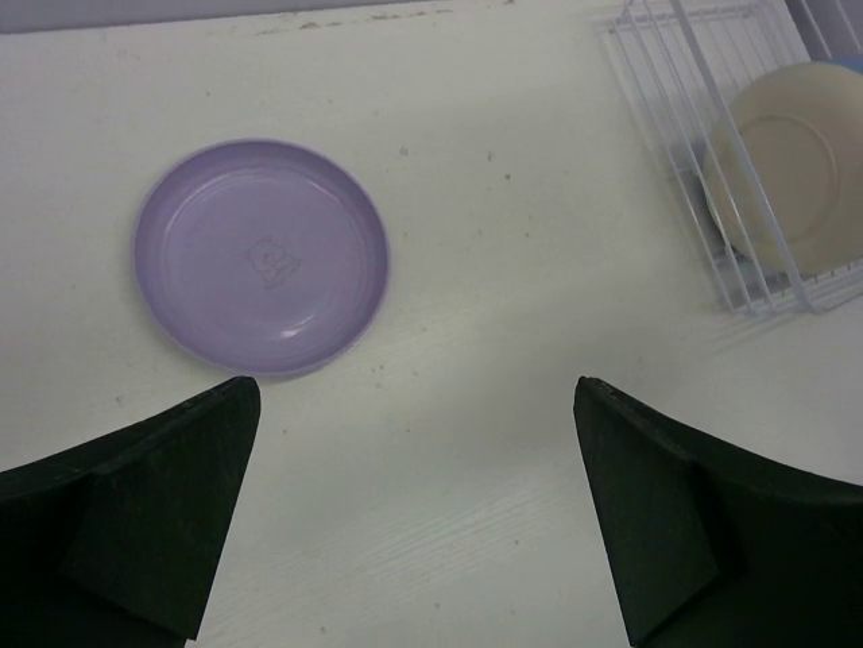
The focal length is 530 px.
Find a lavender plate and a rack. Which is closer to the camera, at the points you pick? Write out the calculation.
Lavender plate: pixel (262, 255), depth ≈ 43.6 cm
Rack: pixel (745, 41), depth ≈ 69.4 cm
Compare the depths: 43.6 < 69.4
Closer: lavender plate
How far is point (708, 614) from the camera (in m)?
0.079
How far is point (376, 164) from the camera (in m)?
0.494
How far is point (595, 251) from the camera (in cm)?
55.1
